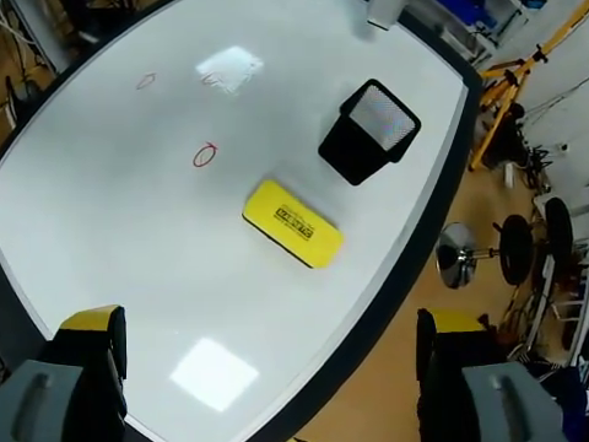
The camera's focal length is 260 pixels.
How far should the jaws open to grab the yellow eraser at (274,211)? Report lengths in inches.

2.0

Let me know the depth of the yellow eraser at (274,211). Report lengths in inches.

10.9

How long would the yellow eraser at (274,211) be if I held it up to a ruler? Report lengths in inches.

4.3

